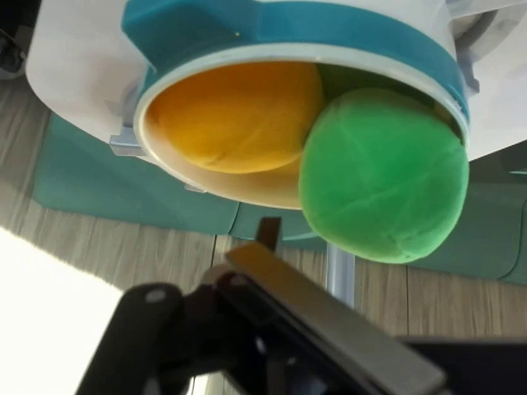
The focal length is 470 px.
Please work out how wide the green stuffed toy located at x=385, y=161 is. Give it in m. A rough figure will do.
Around 0.06 metres across.
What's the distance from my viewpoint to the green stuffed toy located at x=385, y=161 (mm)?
About 144 millimetres.
